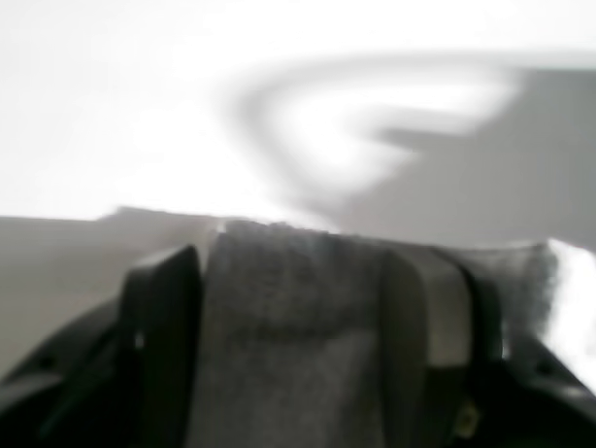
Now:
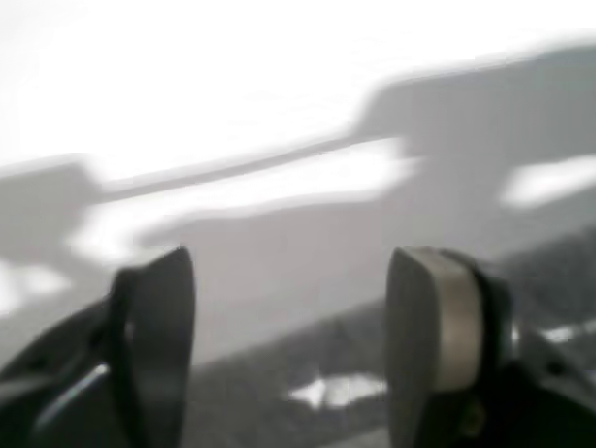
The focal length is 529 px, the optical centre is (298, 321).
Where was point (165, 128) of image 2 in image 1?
[300, 14]
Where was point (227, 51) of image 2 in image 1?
out of view
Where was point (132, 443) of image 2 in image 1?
on the gripper
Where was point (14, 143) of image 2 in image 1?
out of view
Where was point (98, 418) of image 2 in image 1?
on the gripper
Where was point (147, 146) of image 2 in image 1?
[258, 32]
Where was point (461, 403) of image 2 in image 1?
on the gripper
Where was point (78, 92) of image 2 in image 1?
out of view
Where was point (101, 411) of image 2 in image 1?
on the gripper
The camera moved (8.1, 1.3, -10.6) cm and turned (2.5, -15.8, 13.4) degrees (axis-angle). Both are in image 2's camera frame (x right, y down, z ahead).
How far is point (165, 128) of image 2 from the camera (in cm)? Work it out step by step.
Match in image 1: (300, 14)
Lens distortion: small
Corrected for the turn = (300, 14) rotated by (-2.5, 15.8, -13.4) degrees = (377, 29)
Shift in x = 377 - 165 = 212 px
Pixels from centre = 377 - 298 = 79 px
Depth = (focal length · move right - pixels from centre · move ahead) / shift = (529 · 8.1 - 79 · (-10.6)) / 212 = (4284.9 - (-837.4)) / 212 = 5122.3 / 212 = 24.2 cm
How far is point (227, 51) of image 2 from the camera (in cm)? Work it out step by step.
Match in image 1: out of view, so can't triangulate
Estimated depth ≈ 23.3 cm
